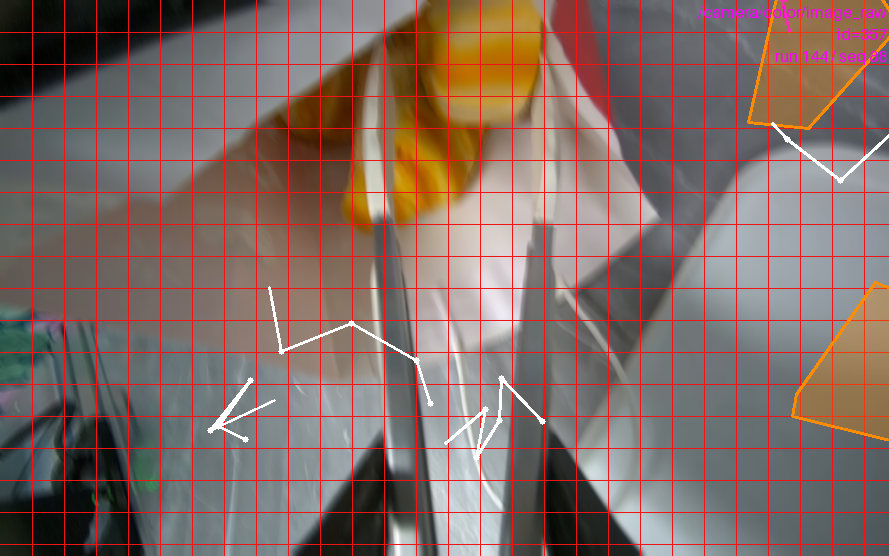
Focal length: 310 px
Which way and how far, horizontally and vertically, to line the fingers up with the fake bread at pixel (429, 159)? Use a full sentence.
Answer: Aligning the claw with the fake bread at pixel (429, 159) in the gripper's own frame takes 1.9 cm left and 5.8 cm up.
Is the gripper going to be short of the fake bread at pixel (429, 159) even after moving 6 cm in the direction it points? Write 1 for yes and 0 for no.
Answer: 1
